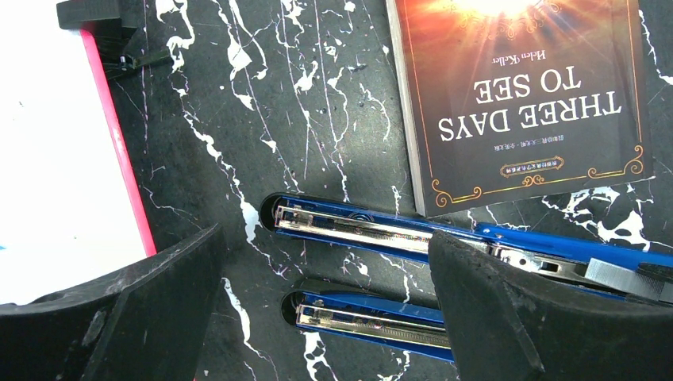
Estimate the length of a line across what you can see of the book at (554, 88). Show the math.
Actual size ≈ 14.4 cm
Edges: (403, 109), (643, 77)
Apparent size = √((643 - 403)² + (109 - 77)²) = 242 px
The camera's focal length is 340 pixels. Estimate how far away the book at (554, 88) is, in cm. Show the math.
Distance = focal length · actual size / apparent size = 340 · 14.4 / 242 = 20.2 cm
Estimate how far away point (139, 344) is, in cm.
8.4
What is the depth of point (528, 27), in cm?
20.3
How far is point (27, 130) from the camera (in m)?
0.171
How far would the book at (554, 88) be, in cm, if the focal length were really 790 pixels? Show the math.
Distance = focal length · actual size / apparent size = 790 · 14.4 / 242 = 47.0 cm
